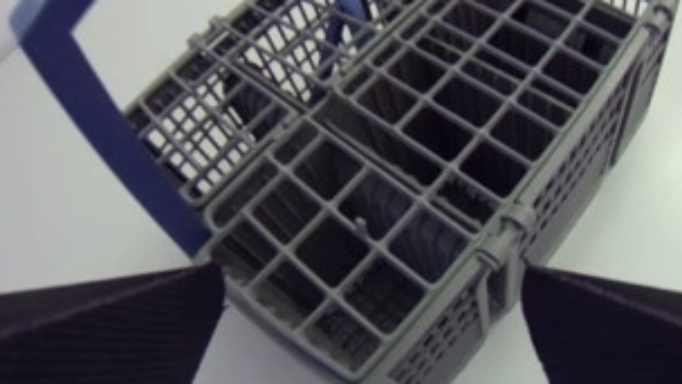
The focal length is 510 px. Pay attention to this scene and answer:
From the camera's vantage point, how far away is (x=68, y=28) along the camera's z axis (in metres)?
0.093

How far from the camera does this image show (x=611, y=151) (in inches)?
8.22

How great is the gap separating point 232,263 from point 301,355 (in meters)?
0.037

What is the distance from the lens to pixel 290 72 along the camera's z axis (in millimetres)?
178

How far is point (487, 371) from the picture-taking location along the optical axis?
221 mm

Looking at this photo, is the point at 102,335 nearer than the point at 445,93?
Yes

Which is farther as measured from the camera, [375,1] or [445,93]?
[375,1]

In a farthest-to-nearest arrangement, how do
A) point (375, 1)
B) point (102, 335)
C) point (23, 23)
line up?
point (375, 1), point (23, 23), point (102, 335)

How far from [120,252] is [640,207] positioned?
1.035 ft

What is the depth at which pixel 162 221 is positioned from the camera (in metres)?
0.143

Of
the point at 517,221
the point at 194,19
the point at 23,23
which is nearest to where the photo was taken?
the point at 23,23

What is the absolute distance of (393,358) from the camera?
0.127 meters

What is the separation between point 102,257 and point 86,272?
1.7 cm

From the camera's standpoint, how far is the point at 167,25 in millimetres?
425

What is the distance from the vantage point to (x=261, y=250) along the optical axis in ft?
0.513

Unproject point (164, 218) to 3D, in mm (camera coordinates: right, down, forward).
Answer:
(-52, 8, 143)

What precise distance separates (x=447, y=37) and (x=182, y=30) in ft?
1.025

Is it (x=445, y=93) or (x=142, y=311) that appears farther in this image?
(x=445, y=93)

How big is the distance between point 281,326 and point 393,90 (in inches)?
3.31

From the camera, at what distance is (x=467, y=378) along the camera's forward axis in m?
0.222

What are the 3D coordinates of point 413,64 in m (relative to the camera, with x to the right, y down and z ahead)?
(0.025, -0.044, 0.170)

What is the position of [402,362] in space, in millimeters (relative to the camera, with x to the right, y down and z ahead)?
(17, 48, 138)

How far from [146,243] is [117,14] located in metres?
0.282
